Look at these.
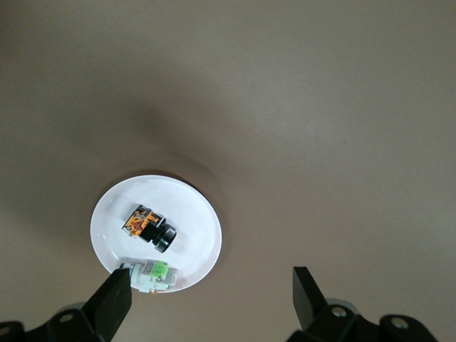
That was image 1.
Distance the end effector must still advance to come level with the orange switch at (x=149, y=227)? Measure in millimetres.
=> 202
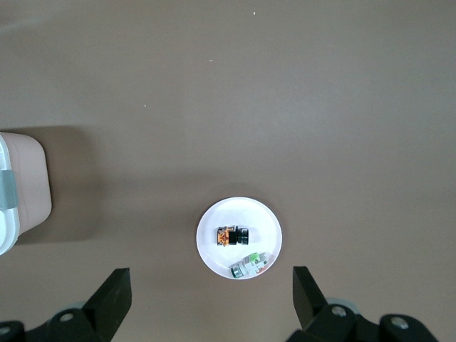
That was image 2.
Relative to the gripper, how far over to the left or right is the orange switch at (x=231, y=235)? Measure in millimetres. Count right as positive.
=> 19
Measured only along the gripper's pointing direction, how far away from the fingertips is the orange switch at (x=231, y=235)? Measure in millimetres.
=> 405
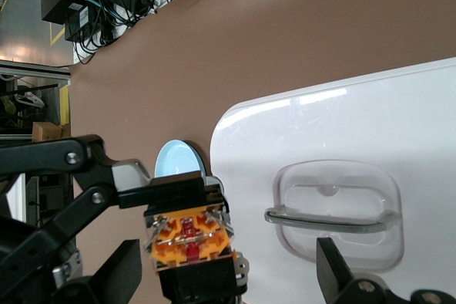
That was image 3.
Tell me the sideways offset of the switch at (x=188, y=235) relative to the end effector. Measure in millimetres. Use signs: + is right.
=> -20
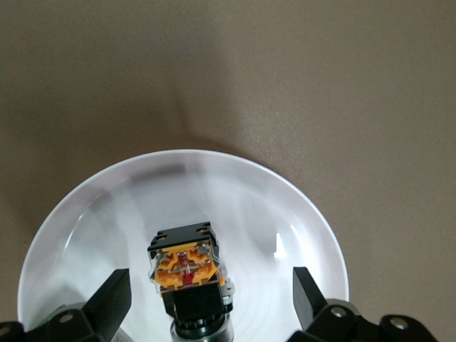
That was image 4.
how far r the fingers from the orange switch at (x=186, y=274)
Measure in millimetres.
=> 26
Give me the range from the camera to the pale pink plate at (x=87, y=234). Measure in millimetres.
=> 160
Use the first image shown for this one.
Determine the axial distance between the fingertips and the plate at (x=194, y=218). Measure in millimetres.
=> 229
